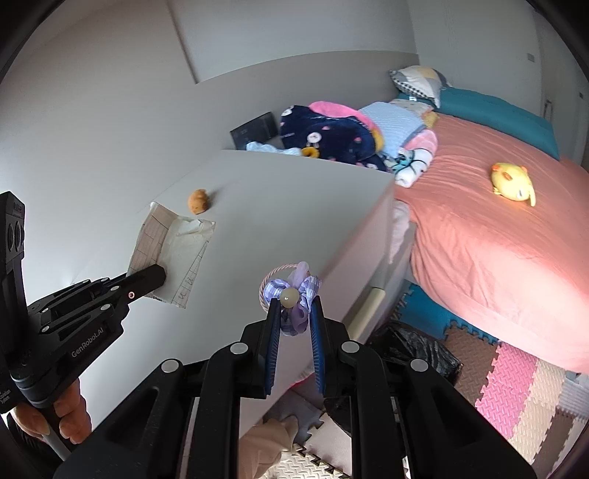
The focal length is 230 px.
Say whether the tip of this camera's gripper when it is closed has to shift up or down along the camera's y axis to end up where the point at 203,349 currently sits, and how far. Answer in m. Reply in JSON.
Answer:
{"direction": "down", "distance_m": 0.065}

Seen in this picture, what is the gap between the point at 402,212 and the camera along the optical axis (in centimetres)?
63.1

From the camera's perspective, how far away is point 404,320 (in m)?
0.875

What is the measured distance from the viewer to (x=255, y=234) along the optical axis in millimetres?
295

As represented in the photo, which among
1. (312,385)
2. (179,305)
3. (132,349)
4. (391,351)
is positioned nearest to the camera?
(179,305)

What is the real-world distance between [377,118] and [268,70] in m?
0.472

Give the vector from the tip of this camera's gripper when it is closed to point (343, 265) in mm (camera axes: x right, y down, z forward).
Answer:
(57, -17, 139)

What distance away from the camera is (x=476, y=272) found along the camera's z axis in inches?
22.32

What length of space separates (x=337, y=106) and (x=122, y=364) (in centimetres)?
82.2

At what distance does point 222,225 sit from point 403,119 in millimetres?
900

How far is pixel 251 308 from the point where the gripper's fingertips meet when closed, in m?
0.105

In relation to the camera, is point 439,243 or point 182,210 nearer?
point 182,210

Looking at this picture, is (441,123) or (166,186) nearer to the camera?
(166,186)

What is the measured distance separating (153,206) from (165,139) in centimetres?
45.1

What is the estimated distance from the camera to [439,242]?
0.630 meters

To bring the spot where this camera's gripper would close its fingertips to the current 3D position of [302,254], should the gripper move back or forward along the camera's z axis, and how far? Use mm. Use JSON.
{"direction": "forward", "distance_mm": 124}

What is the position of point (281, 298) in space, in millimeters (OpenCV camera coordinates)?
(-7, 26, 118)

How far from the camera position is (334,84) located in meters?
0.821

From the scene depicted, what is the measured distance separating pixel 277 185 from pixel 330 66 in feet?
2.733

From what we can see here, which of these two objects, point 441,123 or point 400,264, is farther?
point 441,123

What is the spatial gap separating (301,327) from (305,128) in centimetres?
61.8

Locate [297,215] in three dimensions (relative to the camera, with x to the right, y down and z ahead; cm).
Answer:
(0.4, -4.4, 30.1)

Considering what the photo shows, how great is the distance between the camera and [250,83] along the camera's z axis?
1.824 feet

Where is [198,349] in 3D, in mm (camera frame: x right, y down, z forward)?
(-98, 103, 199)

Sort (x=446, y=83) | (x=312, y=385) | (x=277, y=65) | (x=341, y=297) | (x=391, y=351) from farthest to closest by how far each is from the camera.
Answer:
(x=446, y=83), (x=312, y=385), (x=391, y=351), (x=277, y=65), (x=341, y=297)

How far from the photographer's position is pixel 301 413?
0.713 meters

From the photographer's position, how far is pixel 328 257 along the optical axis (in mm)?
243
